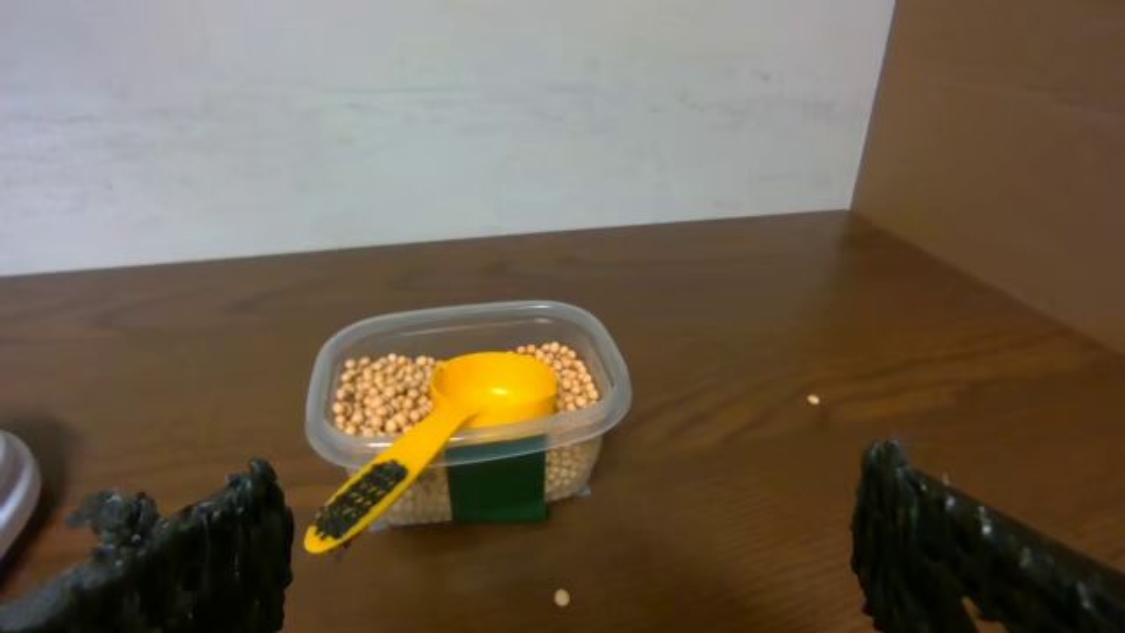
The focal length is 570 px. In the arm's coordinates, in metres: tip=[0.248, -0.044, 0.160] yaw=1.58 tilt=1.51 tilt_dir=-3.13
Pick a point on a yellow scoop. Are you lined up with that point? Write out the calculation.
Yellow scoop: pixel (494, 387)
Spot straight below the gripper: below the picture
Error right in the picture ≈ -0.034 m
Error up in the picture ≈ 0.183 m
Picture right, in the arm's axes = (cos(yaw), sin(yaw)) = (cos(1.58), sin(1.58)) = (-0.009, 1.000)
Picture up, in the arm's axes = (-sin(yaw), cos(yaw)) = (-1.000, -0.009)
Move = error right · picture right + error up · picture up = -0.034 · (-0.009, 1.000) + 0.183 · (-1.000, -0.009) = (-0.183, -0.036) m
Goal = tip + move = (0.248, -0.044) + (-0.183, -0.036) = (0.065, -0.080) m
Length of the move = √((-0.183)² + (-0.036)²) = 0.187 m
Lined up (within 0.02 m)? 0.187 ≥ 0.02, so no
